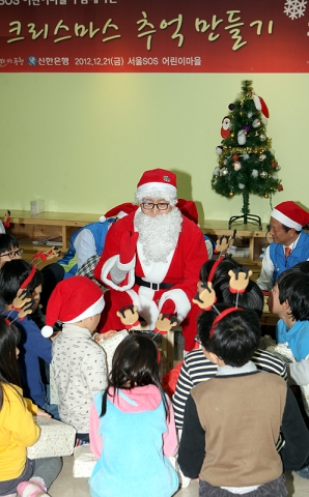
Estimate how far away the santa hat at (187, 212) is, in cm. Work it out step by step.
Endpoints: (176, 204), (198, 220)
Real size ≈ 18.3 cm
Apparent size = √((198 - 176)² + (220 - 204)²) = 27 px
Focal length ≈ 600 px
Depth = focal length · real size / apparent size = 600 · 18.3 / 27 = 406.7 cm
